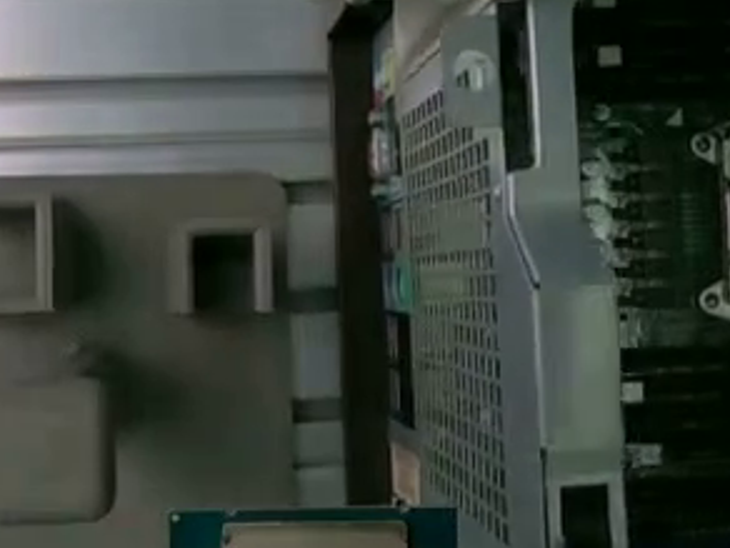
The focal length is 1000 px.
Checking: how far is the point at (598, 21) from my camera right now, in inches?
around 13.9 inches
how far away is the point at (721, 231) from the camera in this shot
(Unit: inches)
around 14.5 inches
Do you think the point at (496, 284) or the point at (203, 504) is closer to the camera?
the point at (496, 284)
